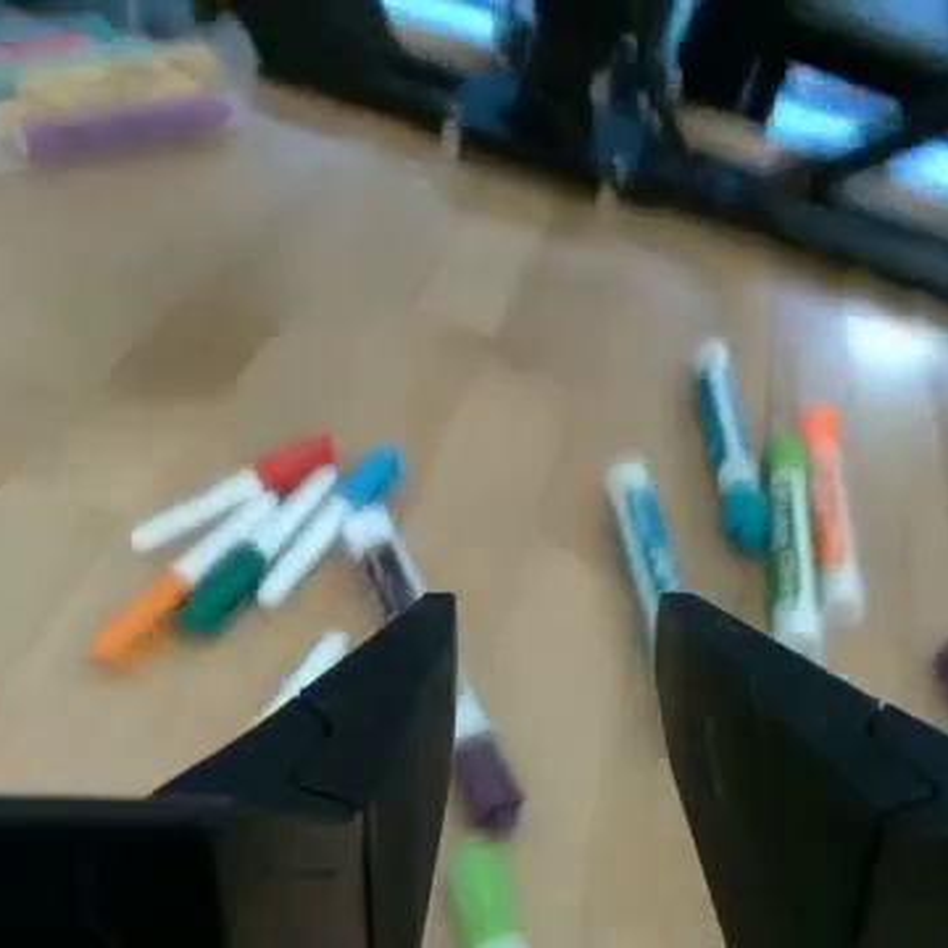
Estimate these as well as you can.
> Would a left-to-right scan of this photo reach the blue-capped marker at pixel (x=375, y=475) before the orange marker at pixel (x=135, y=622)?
No
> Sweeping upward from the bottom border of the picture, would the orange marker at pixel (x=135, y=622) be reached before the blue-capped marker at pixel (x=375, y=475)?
Yes
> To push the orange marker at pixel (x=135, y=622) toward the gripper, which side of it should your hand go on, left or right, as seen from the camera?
Left
